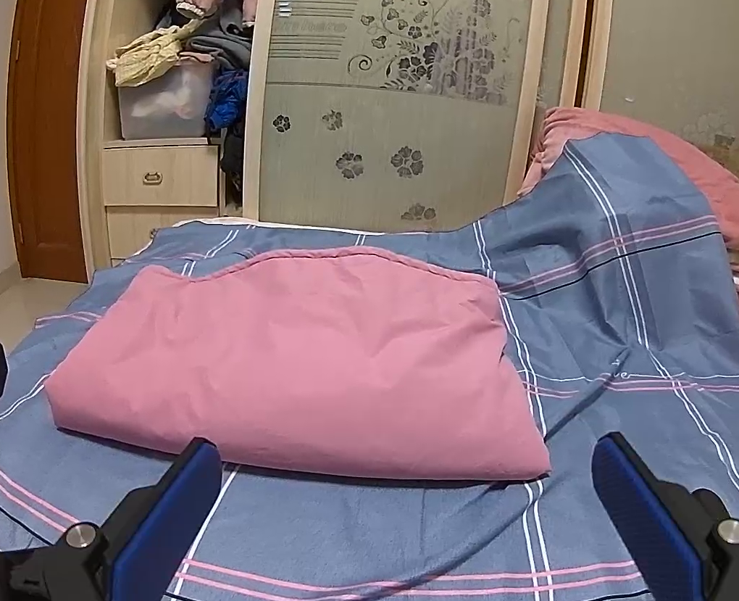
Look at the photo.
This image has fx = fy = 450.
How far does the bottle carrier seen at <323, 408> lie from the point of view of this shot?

I can't spot any bottle carrier.

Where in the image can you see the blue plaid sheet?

<416, 536>

